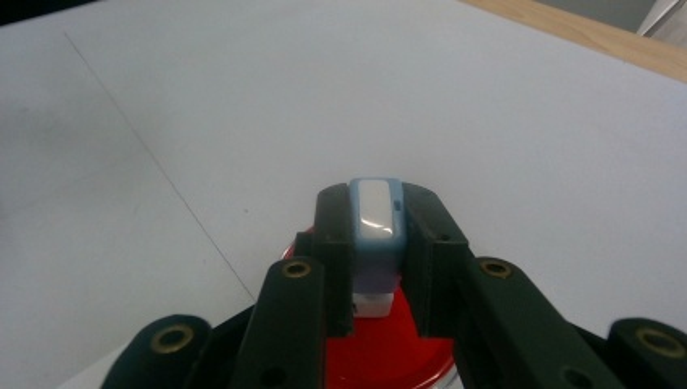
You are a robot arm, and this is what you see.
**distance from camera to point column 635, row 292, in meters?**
Close to 0.146 meters.

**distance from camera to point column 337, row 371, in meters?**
Close to 0.119 meters.

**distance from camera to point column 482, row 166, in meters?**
Close to 0.194 meters.

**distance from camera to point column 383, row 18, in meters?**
Close to 0.309 meters.

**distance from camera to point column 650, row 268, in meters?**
Close to 0.153 meters.

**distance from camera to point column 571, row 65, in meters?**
Close to 0.255 meters.

